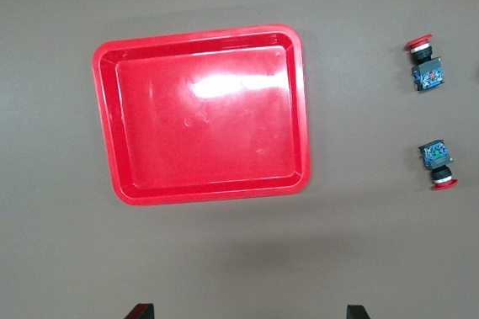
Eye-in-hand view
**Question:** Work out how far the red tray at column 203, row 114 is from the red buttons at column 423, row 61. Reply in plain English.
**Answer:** ~0.360 metres

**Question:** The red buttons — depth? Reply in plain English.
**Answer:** Around 0.502 metres.

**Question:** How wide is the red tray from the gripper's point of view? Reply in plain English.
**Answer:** I'd estimate 0.332 metres.

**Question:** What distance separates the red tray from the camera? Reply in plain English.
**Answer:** 0.545 metres, roughly.

